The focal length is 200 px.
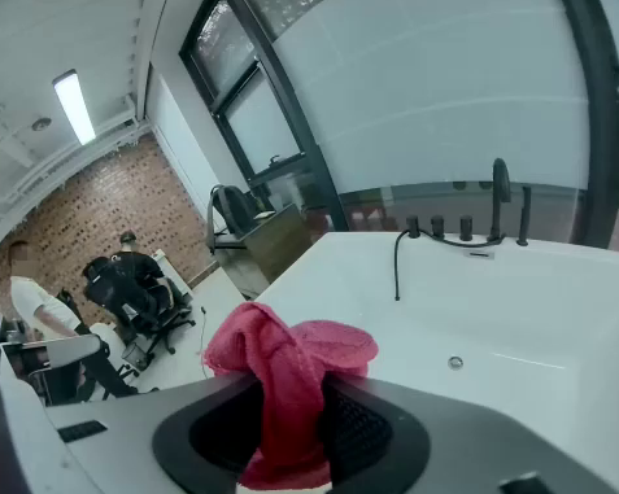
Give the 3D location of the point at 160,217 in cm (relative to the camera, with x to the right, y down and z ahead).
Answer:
(-197.2, -45.4, 222.9)

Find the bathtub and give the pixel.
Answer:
[562,322]

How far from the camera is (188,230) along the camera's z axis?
247.5 cm

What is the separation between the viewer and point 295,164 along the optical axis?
1.405 meters

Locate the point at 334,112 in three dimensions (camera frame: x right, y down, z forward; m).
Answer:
(0.149, -0.802, 1.065)

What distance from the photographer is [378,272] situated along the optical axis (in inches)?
33.27

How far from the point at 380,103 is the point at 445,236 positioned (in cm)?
75.8

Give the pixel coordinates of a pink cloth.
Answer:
(283, 374)

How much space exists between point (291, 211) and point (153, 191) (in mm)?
2218

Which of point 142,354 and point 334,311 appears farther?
point 142,354

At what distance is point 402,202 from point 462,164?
40.4 centimetres

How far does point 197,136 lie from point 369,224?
165.2 cm

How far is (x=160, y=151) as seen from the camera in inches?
84.93

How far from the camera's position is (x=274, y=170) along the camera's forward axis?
1578 millimetres

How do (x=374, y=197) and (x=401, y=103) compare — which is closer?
(x=401, y=103)

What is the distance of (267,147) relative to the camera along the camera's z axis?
151.6 cm

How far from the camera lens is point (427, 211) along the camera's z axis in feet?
3.501

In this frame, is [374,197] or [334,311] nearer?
[334,311]

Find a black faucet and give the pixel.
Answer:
(497, 192)

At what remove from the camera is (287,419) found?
0.078m
